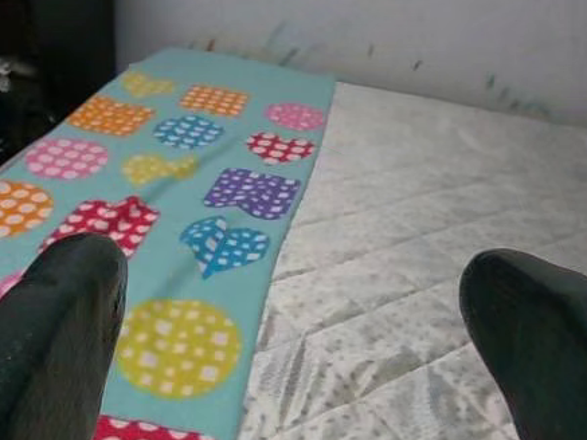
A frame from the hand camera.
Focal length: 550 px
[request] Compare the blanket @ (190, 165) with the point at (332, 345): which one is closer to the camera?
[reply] the point at (332, 345)
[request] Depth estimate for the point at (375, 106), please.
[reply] 129.1 cm
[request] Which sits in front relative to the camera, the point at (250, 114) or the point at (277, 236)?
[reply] the point at (277, 236)
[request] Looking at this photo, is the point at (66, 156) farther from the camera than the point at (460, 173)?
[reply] no
